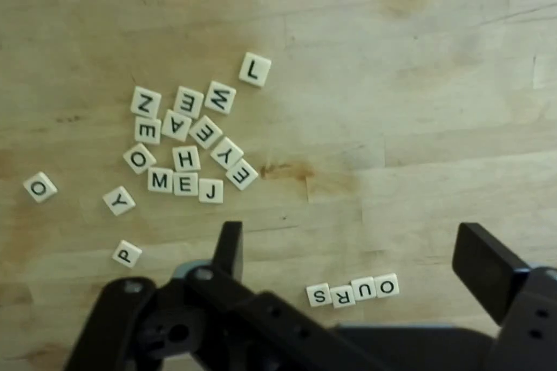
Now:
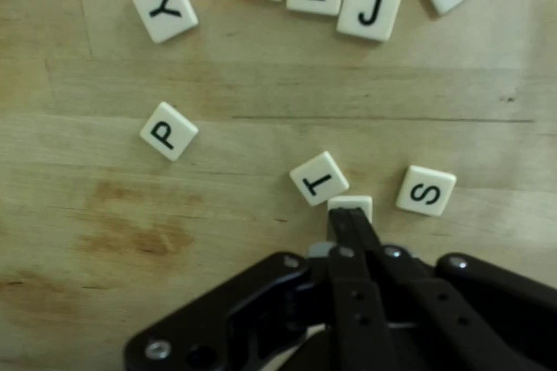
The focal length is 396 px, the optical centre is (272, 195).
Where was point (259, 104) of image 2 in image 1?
[170, 235]
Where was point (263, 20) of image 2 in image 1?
[165, 200]
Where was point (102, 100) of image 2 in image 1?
[91, 243]
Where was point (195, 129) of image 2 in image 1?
[140, 251]
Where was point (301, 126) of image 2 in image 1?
[193, 243]
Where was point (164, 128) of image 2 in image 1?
[124, 253]
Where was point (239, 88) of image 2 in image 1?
[160, 229]
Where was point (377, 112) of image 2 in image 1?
hidden
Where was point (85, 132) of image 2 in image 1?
[83, 260]
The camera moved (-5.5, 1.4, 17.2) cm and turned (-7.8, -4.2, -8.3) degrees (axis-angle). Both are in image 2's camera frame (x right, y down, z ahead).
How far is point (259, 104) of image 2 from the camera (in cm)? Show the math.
In image 1: (170, 235)
Lens distortion: small
Without the rotation = (170, 235) rotated by (7.8, 4.2, 8.3) degrees = (200, 168)
Shift in y = 168 − 104 = 64 px
Pixels from centre = 168 − 195 = -27 px
Depth = (focal length × move down − pixels from centre × move ahead) / shift = (396 × 1.4 − (-27) × 17.2) / 64 = (554.4 − (-464.4)) / 64 = 1018.8 / 64 = 15.9 cm
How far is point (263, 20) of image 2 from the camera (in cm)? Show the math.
In image 1: (165, 200)
Lens distortion: small
Without the rotation = (165, 200) rotated by (7.8, 4.2, 8.3) degrees = (199, 133)
Shift in y = 133 − 20 = 113 px
Pixels from centre = 133 − 195 = -62 px
Depth = (focal length × move down − pixels from centre × move ahead) / shift = (396 × 1.4 − (-62) × 17.2) / 113 = (554.4 − (-1066.4)) / 113 = 1620.8 / 113 = 14.3 cm
